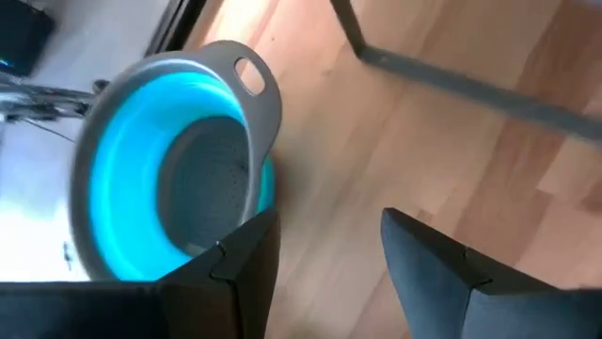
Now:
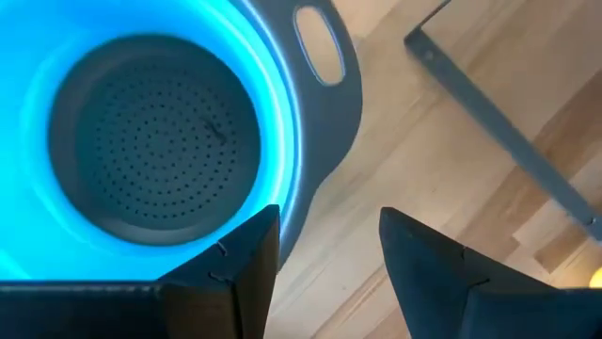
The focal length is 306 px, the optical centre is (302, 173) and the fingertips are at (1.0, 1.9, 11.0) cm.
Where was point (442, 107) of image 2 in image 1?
[411, 94]
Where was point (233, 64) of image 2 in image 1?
[237, 114]
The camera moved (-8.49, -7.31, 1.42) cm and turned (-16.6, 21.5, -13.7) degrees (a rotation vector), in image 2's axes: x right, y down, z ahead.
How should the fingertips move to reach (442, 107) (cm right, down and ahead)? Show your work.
Match in image 1: (411, 94)
Lens distortion: small
With the camera's turn undone = (411, 94) rotated by (16.6, -21.5, 13.7) degrees = (324, 16)
Parallax in x = 324 - 442 = -118 px
Pixels from centre = 324 - 302 = 22 px
Depth = (focal length * move right - pixels from centre * move ahead) / parallax = (306 * (-8.49) - 22 * 1.42) / (-118) = (-2597.94 - 31.24) / (-118) = -2629.18 / (-118) = 22.3 cm
Right of the camera = (x - centre x) * depth / focal length = (442 - 302) * 22.3 / 306 = 10.2 cm
Down from the camera = (y - centre y) * depth / focal length = (107 - 173) * 22.3 / 306 = -4.8 cm
From the fingertips = (right, down, depth) - fingertips = (10.2, -4.8, 22.3) - (1.0, 1.9, 11.0) = (9.2, -6.7, 11.3) cm
Between the fingers? no
